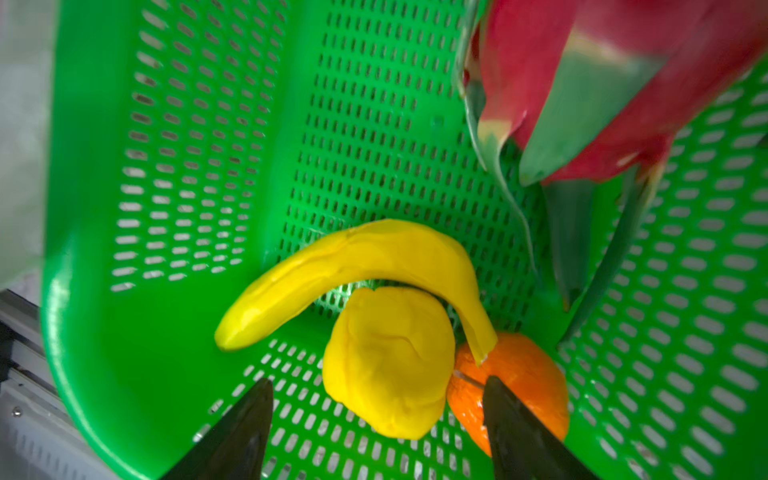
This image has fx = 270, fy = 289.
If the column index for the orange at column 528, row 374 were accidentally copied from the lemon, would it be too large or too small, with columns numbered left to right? too small
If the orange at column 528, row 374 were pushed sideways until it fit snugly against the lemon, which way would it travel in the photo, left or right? left
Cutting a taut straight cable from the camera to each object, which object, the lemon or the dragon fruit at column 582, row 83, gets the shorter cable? the dragon fruit
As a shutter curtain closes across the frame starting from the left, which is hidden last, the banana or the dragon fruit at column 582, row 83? the dragon fruit
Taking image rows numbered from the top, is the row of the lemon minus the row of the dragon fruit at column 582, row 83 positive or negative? positive
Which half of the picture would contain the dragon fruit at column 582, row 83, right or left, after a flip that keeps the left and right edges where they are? right
